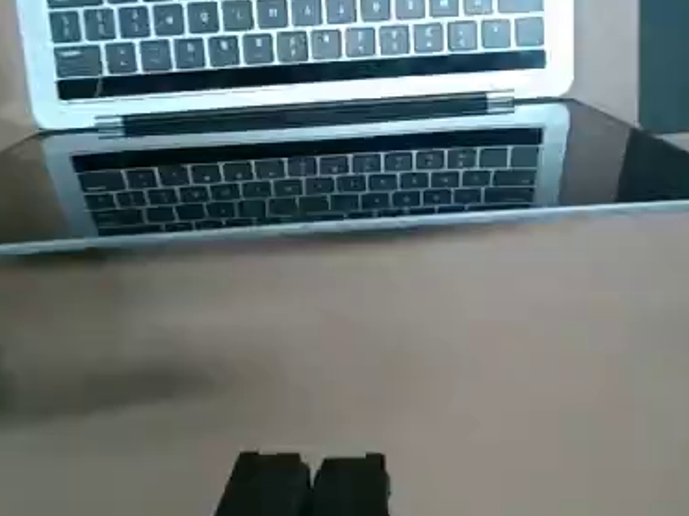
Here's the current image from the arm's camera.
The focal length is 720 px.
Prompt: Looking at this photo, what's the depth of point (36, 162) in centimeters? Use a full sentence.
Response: The distance between the lens and point (36, 162) is 33.9 centimetres.

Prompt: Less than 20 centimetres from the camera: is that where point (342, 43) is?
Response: No.

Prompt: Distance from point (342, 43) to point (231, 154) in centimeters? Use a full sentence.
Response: The Euclidean distance from point (231, 154) to point (342, 43) measures 11.4 centimetres.

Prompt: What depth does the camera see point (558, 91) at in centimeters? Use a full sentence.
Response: Relative to the camera, point (558, 91) sits at a depth of 40.9 centimetres.

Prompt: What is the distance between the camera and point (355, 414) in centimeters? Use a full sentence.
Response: The distance from the camera to point (355, 414) comes out to 45.2 centimetres.

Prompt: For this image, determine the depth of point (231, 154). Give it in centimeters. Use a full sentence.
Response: Point (231, 154) appears at a camera distance of 33.2 centimetres.

